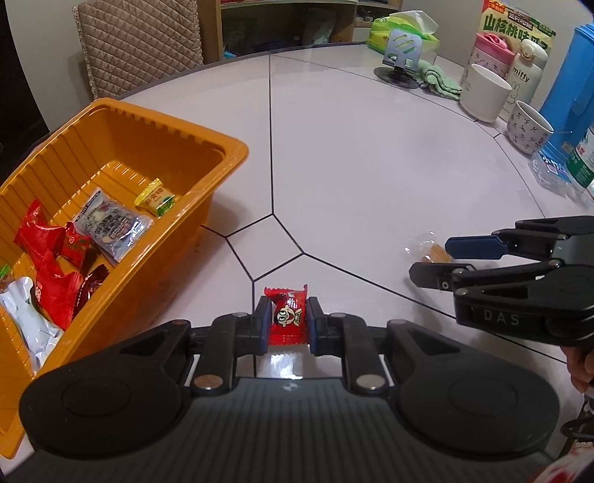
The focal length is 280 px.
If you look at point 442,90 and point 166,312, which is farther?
point 442,90

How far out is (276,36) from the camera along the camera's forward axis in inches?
44.80

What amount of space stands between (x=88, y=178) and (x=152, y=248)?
19.8 centimetres

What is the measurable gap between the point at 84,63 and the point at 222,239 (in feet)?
3.940

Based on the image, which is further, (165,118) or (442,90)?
(442,90)

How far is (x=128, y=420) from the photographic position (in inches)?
1.61

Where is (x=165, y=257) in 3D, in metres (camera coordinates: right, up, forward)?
(-0.087, -0.015, 0.178)

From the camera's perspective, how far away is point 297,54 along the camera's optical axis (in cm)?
45.5

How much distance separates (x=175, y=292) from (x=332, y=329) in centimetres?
13.4

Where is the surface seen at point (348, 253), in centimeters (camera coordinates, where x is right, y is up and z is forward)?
(4.5, -1.5, 21.6)

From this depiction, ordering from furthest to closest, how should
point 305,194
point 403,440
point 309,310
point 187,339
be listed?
point 305,194 → point 309,310 → point 187,339 → point 403,440

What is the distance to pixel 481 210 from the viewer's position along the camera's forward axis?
25.4 centimetres

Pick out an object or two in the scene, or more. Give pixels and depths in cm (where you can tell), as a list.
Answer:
- orange bin [222, 148]: 17.8 cm
- grey pouch [111, 222]: 18.7 cm
- red candy packet [288, 315]: 14.1 cm
- blue jug [571, 92]

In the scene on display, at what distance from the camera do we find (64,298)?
152 mm

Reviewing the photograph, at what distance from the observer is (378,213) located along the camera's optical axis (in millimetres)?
240

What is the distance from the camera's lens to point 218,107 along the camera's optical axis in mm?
326

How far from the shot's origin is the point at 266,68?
406 mm

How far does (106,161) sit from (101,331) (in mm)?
204
